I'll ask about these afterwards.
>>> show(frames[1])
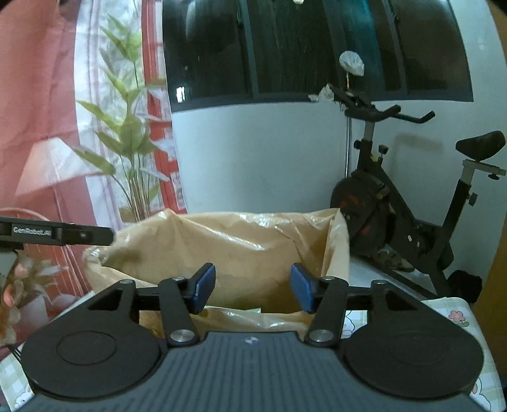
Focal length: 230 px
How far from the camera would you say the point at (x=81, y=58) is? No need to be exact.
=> 454 mm
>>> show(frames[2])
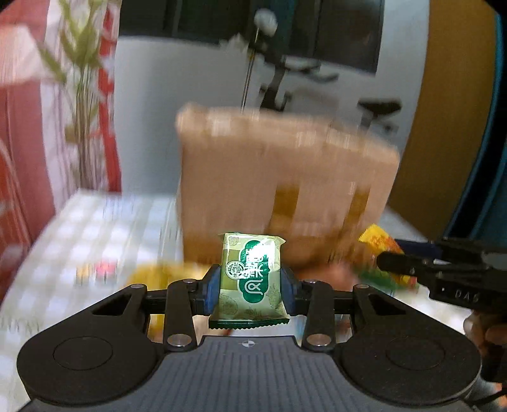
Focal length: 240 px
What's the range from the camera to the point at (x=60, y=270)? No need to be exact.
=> 290 mm
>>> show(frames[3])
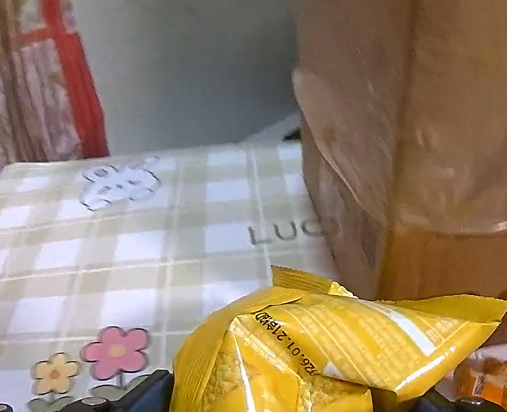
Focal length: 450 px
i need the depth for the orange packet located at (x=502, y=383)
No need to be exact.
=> 176 mm
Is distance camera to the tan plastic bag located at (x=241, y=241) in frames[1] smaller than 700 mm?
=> Yes
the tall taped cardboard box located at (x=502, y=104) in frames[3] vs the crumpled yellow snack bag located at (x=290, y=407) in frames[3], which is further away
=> The tall taped cardboard box
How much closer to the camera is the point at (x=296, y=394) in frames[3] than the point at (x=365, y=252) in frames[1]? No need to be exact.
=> 1179 mm
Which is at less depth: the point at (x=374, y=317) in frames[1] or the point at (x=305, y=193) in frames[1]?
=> The point at (x=374, y=317) in frames[1]
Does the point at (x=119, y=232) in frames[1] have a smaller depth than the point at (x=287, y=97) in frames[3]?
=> Yes
